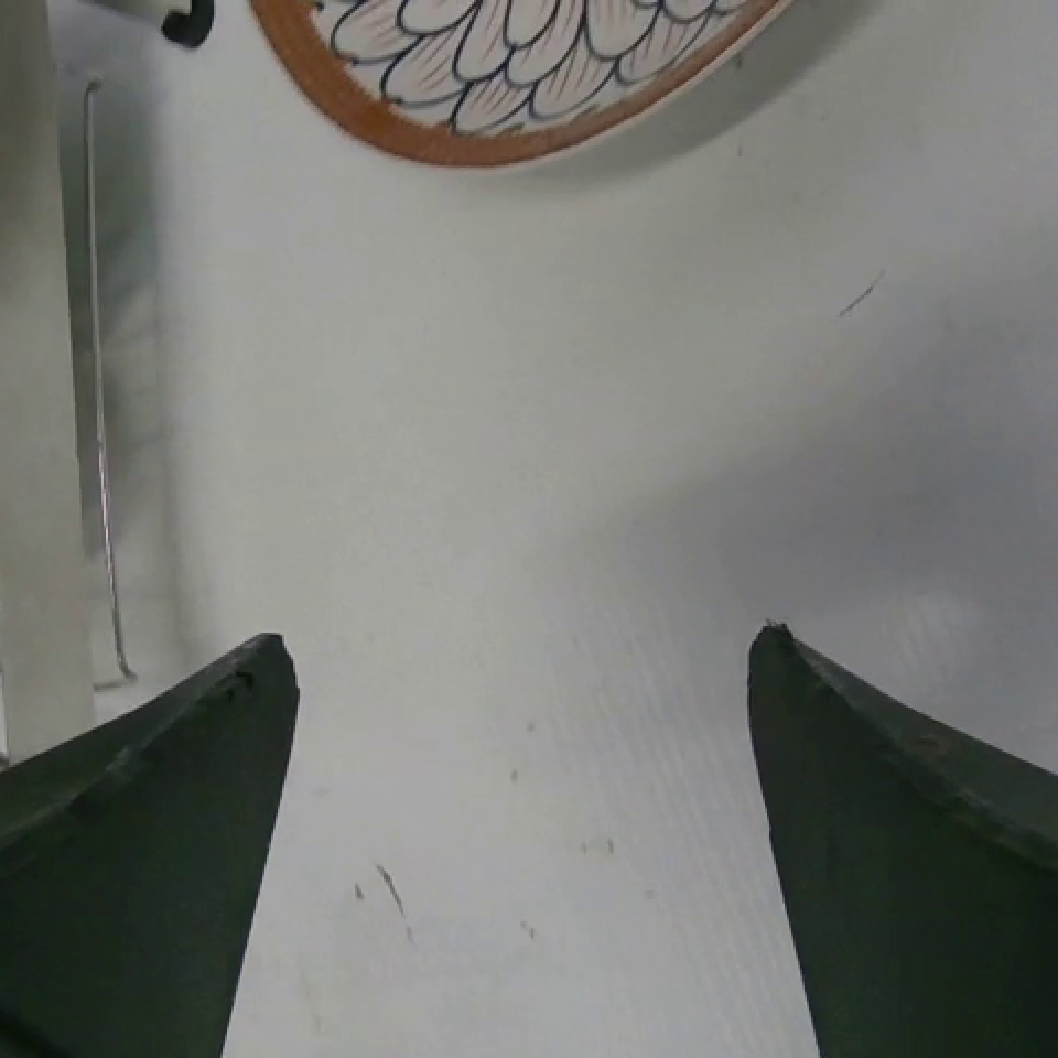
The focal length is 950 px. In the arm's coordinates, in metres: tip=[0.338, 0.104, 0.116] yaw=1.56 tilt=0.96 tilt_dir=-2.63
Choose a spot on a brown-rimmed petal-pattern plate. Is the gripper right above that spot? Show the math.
Brown-rimmed petal-pattern plate: at (519, 67)
Going straight down, the gripper lands at: (762, 581)
Offset right in the image ≈ -0.061 m
Offset up in the image ≈ 0.129 m
Image right, in the arm's axes = (cos(yaw), sin(yaw)) = (cos(1.56), sin(1.56)) = (0.011, 1.000)
Image up, in the arm's axes = (-sin(yaw), cos(yaw)) = (-1.000, 0.011)
Move = offset right * image right + offset up * image up = -0.061 * (0.011, 1.000) + 0.129 * (-1.000, 0.011) = (-0.130, -0.060) m
New position = tip + move = (0.338, 0.104) + (-0.130, -0.060) = (0.208, 0.044) m
Length of the move = sqrt((-0.130)^2 + (-0.060)^2) = 0.143 m
Lined up (within 0.02 m)? 0.143 >= 0.02, so no
